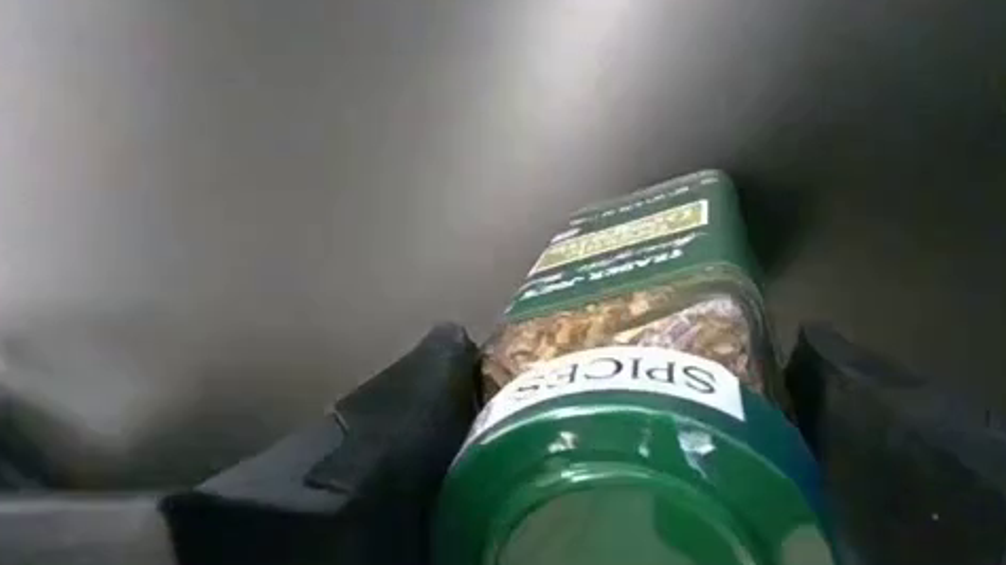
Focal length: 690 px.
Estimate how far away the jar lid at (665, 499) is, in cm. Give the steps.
Physical size ≈ 4.1 cm
Edges: (441, 499), (818, 499)
Apparent size = 818 - 441 = 377 px
Distance = focal length × physical size / apparent size = 690 × 4.1 / 377 = 7.5 cm
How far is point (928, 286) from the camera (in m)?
0.177
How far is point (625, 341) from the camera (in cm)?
9.6
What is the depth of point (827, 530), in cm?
7.4
